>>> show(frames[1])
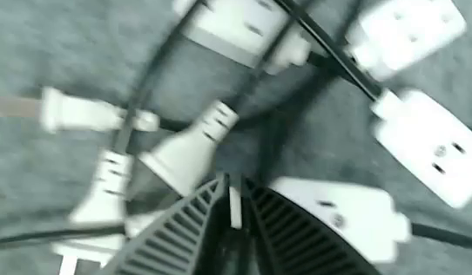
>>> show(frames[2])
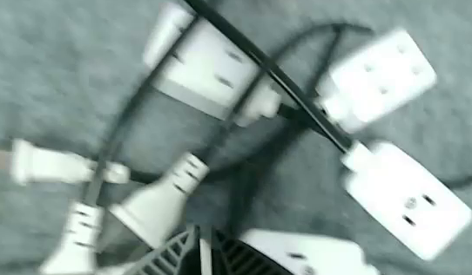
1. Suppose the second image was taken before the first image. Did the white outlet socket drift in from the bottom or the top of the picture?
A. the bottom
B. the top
A
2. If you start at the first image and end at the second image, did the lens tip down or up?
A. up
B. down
A
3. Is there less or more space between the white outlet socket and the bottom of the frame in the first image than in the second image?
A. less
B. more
B
